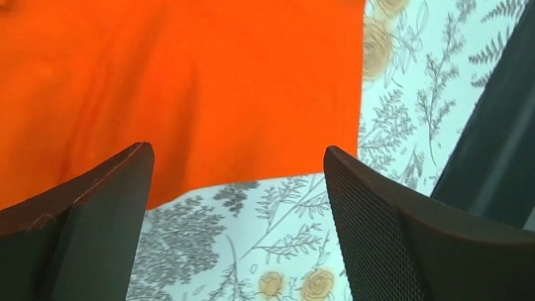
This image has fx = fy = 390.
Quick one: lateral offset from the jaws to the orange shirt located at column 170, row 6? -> About 35 millimetres left, I think.
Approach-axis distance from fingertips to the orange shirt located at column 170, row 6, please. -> Close to 91 millimetres.
